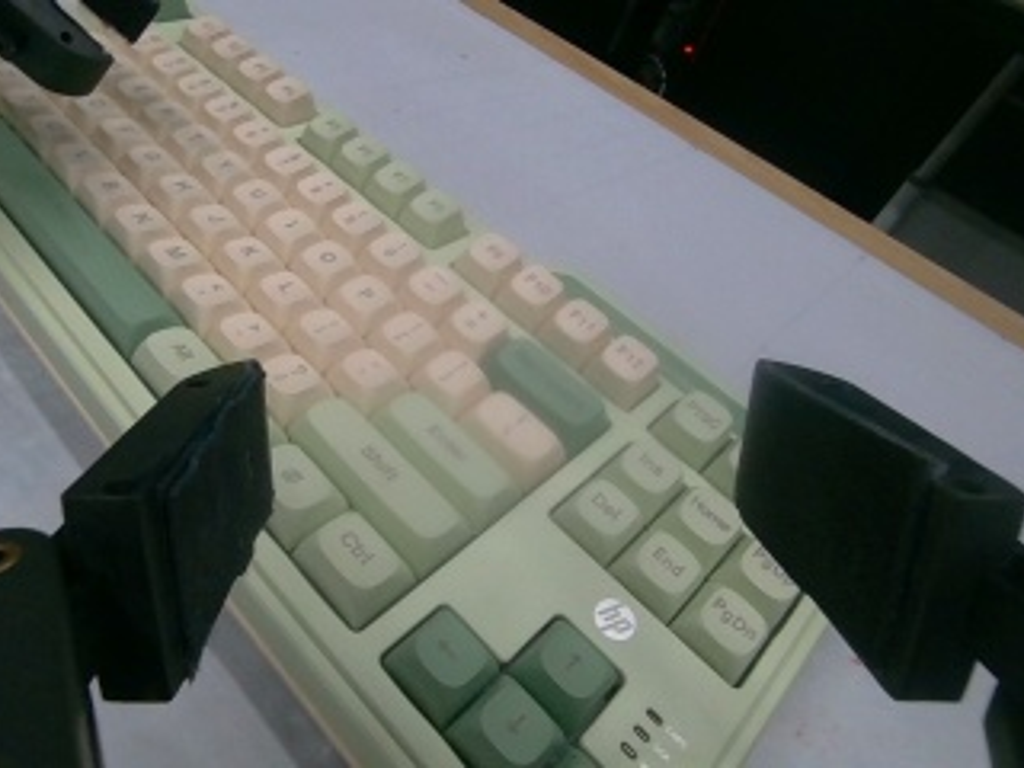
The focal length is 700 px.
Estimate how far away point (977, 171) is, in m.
1.341
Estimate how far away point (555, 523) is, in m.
0.177
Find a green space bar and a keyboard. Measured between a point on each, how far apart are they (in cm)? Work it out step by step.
Green space bar: pixel (129, 312), depth ≈ 18.4 cm
Keyboard: pixel (513, 603), depth ≈ 15.9 cm
Offset in the image plane ≈ 12.1 cm
Depth offset = 18.4 - 15.9 = 2.5 cm
Straight-line distance = √(offset in the image plane² + depth offset²) = √(12.1² + 2.5²) = 12.4 cm
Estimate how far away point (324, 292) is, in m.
0.211
